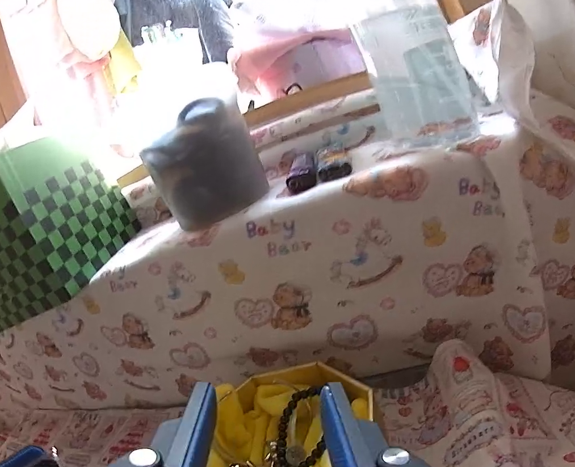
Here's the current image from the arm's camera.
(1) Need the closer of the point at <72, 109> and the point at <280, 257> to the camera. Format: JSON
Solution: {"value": "point at <280, 257>"}
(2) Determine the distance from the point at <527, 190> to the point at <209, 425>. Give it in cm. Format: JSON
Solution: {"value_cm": 21.3}
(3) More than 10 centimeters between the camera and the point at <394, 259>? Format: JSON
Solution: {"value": true}
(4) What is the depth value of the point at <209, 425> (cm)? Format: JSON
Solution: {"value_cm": 8.7}
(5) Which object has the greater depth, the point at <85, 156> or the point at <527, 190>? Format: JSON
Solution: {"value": "point at <85, 156>"}
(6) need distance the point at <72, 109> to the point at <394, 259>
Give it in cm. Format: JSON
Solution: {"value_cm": 71.9}
